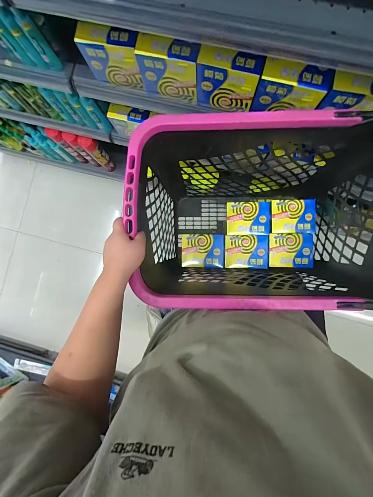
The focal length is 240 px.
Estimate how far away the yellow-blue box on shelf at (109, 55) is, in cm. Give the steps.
Edges: (74, 39), (136, 39)
Real size ~ 14.5 cm
Size in the image = 136 - 74 = 62 px
Distance = focal length * real size / size in the image = 240 * 14.5 / 62 = 56.1 cm
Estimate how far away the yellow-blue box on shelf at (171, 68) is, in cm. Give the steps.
Edges: (168, 37), (168, 98)
Real size ~ 13.8 cm
Size in the image = 98 - 37 = 61 px
Distance = focal length * real size / size in the image = 240 * 13.8 / 61 = 54.3 cm
